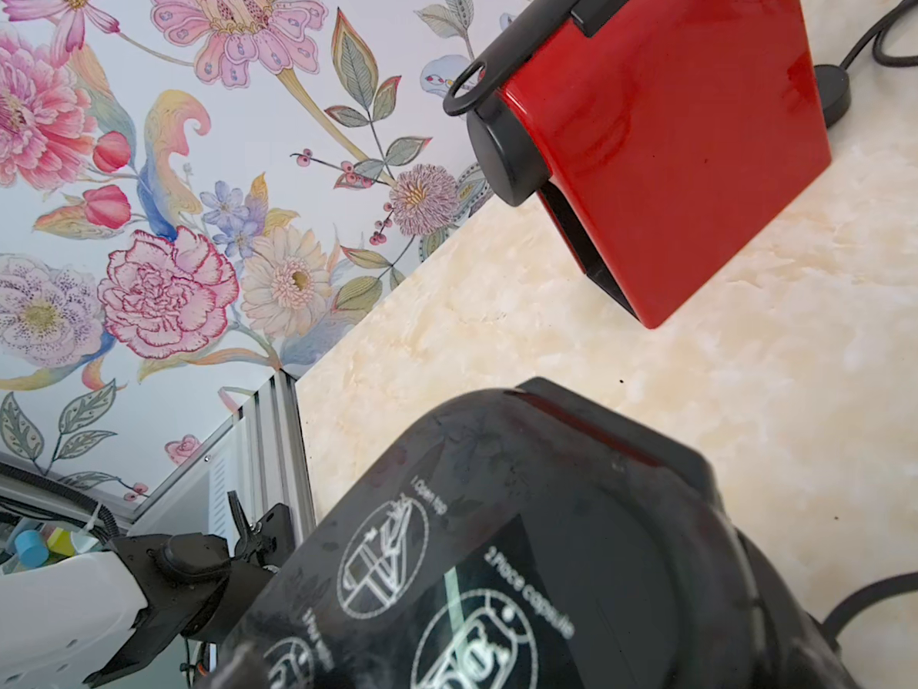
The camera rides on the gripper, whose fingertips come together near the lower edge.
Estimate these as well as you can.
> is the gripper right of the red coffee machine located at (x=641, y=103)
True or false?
false
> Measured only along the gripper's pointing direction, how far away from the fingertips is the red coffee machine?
0.283 metres
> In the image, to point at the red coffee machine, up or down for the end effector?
up
